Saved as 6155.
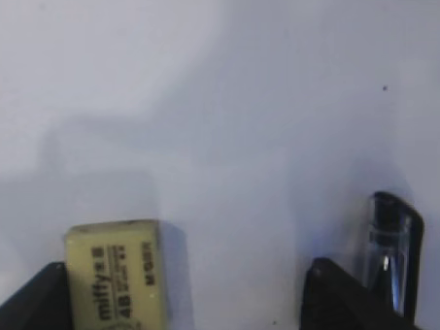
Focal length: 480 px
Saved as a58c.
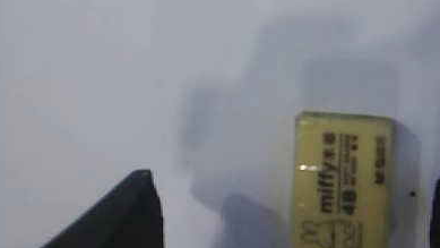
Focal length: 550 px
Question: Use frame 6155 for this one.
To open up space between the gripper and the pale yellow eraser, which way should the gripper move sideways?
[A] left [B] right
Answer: B

